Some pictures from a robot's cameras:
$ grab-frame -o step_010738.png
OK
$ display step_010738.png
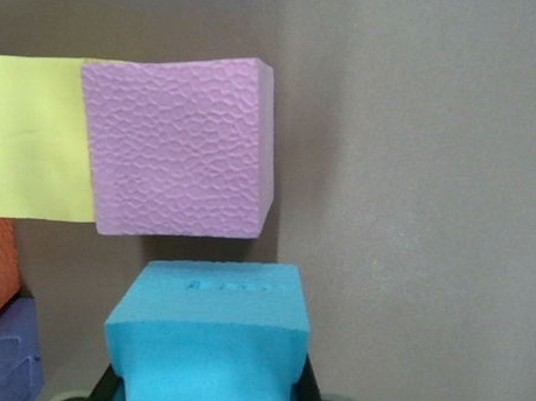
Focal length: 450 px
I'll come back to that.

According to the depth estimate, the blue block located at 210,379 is 12.9 cm from the camera.
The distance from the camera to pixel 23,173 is 15.8 cm.
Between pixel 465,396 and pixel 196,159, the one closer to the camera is pixel 196,159.
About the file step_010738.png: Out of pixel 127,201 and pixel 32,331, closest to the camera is pixel 127,201.
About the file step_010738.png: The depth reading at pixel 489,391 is 23.2 cm.
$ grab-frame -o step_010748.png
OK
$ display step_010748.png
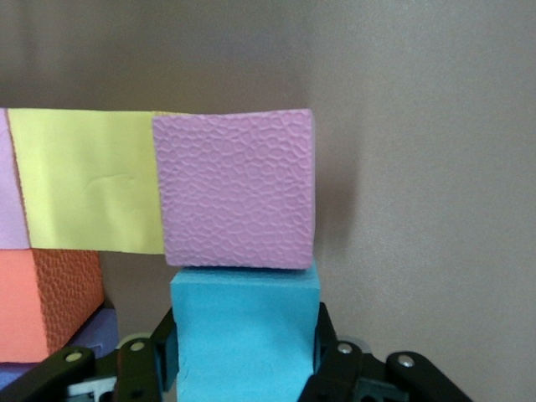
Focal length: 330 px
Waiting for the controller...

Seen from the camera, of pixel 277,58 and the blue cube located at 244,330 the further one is pixel 277,58.
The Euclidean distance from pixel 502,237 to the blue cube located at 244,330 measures 14.4 cm.
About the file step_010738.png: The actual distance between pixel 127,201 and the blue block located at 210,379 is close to 6.6 cm.
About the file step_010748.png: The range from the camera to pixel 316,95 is 16.9 cm.
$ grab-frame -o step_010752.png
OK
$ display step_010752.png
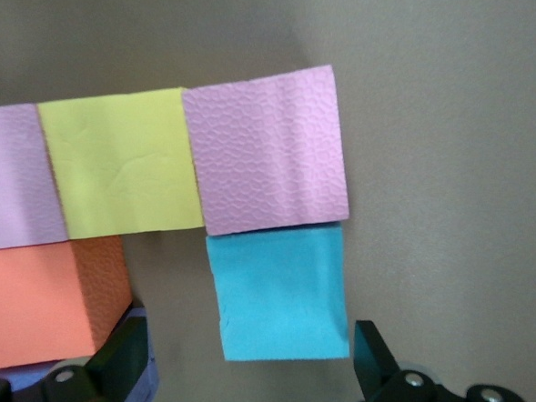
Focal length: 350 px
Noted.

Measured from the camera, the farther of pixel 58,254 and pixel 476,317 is pixel 476,317.
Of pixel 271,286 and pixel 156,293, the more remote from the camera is pixel 156,293.
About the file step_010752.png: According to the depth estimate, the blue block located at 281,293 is 14.9 cm from the camera.
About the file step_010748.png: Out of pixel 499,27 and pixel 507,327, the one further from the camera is pixel 507,327.
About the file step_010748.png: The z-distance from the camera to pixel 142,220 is 13.1 cm.
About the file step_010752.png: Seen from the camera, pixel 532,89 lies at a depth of 17.8 cm.
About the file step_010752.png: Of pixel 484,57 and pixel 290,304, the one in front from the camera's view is pixel 290,304.
